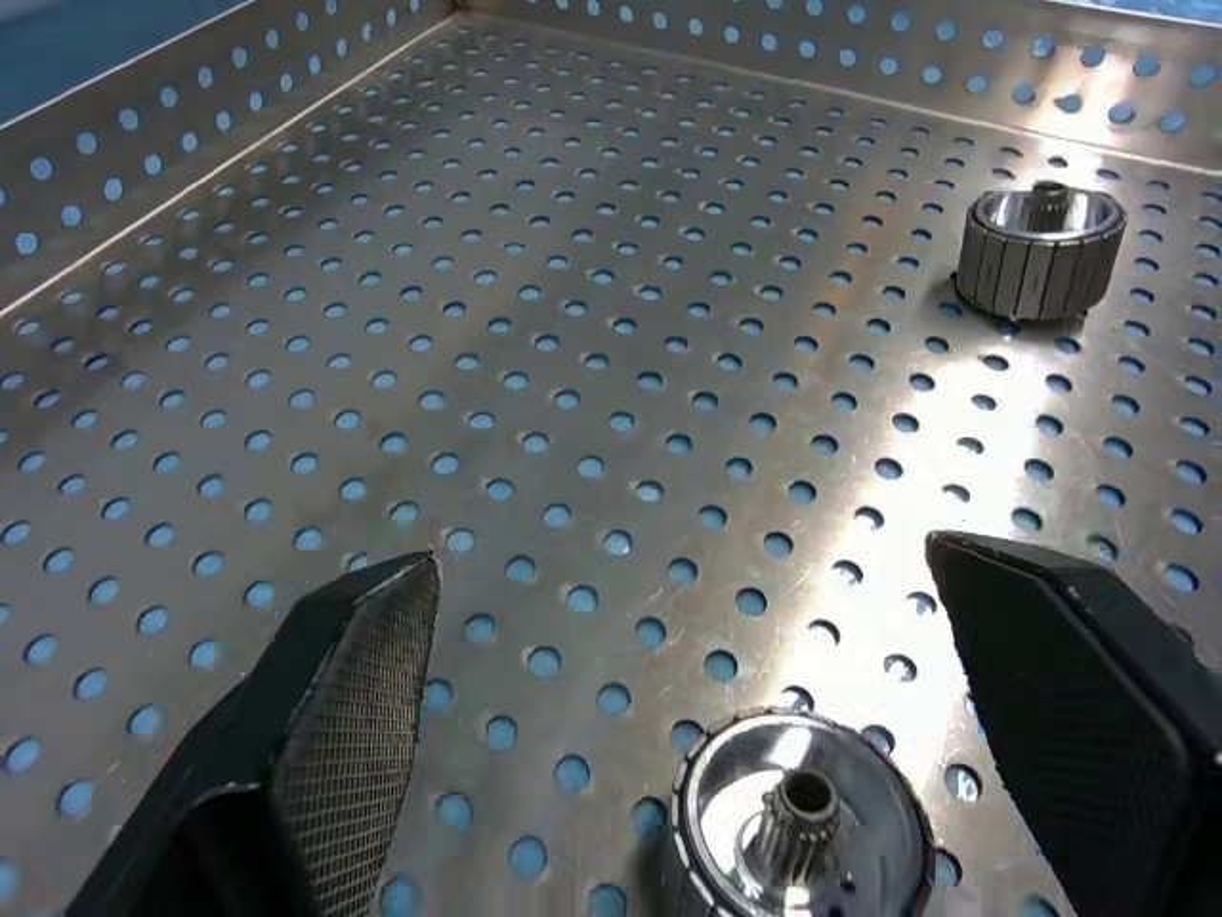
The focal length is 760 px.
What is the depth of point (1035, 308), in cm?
21.0
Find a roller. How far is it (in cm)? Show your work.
Pixel: (802, 841)
Edge pixels: (671, 812), (925, 812)
Size in pixels = 925 − 671 = 254 px
Real size ≈ 4.2 cm
Depth = focal length × real size ÷ size in pixels = 760 × 4.2 ÷ 254 = 12.6 cm
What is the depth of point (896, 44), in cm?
28.6
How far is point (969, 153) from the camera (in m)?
0.27
